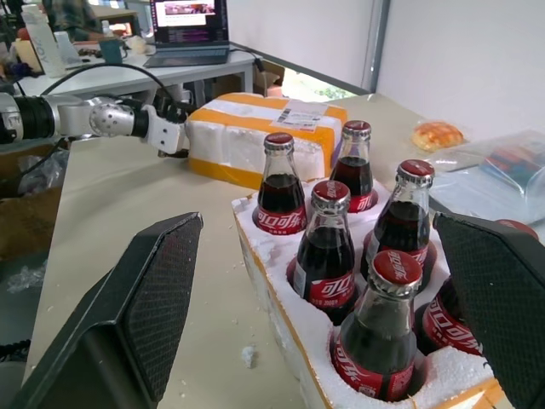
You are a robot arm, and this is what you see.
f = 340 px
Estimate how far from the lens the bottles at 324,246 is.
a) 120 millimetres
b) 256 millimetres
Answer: b)
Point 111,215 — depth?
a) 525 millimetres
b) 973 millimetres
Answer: a)
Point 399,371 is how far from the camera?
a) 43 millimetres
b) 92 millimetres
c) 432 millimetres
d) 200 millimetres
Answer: d)
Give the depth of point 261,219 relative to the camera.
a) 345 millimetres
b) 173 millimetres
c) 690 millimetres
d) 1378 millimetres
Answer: a)
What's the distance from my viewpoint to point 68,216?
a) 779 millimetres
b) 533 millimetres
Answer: b)
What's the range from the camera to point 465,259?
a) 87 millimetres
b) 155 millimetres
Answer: a)
